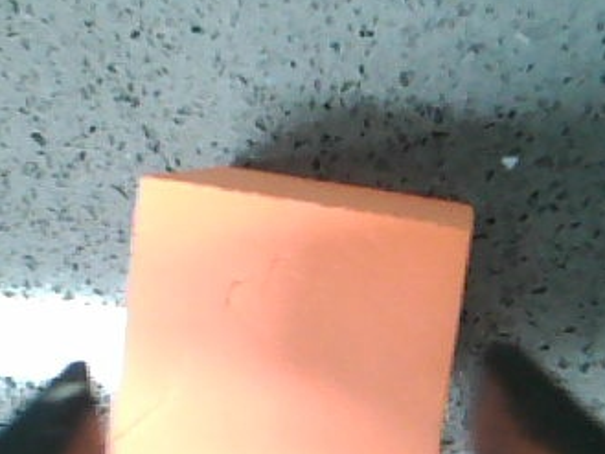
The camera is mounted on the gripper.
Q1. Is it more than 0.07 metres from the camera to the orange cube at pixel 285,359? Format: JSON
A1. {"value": true}

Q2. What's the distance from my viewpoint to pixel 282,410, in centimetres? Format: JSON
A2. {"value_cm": 16.0}

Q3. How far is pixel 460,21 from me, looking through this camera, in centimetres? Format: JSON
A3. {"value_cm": 20.5}

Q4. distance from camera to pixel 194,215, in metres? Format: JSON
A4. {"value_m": 0.159}

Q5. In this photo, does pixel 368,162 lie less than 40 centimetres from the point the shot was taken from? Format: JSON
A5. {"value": true}

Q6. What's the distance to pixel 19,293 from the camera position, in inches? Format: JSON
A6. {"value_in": 9.1}

